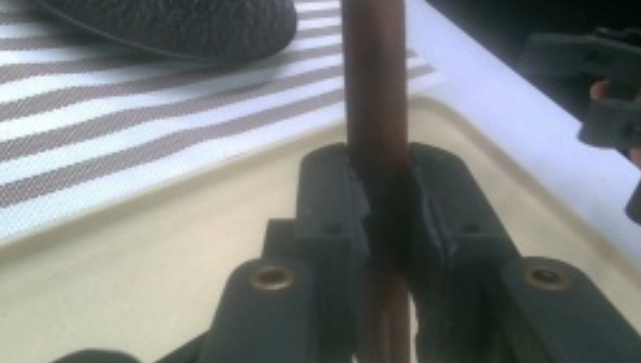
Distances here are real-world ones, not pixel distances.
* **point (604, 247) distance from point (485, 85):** 8.0 in
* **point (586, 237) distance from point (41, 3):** 14.6 in
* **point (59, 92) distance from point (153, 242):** 3.8 in
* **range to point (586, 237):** 15.2 in
